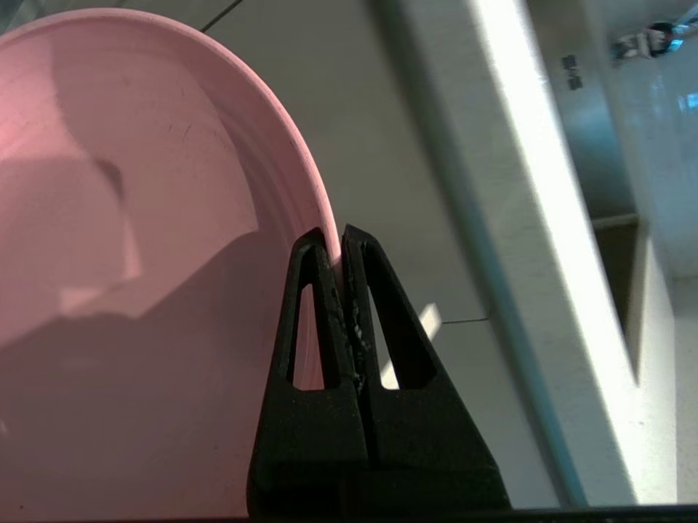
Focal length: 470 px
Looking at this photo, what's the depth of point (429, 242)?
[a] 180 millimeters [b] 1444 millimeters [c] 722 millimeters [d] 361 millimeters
d
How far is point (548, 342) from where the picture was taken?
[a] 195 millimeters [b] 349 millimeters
b
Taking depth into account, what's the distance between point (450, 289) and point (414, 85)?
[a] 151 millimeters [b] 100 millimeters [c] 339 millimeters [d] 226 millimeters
a
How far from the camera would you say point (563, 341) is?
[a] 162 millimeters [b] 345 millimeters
b
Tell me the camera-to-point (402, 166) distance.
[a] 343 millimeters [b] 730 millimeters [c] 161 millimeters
a
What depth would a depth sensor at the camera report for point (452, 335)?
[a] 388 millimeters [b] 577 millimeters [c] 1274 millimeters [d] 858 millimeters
a
